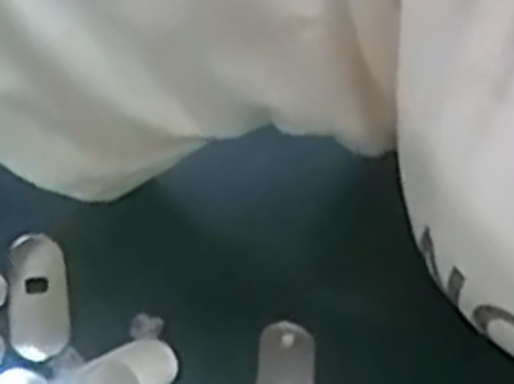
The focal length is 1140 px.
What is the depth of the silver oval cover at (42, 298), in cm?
37.7
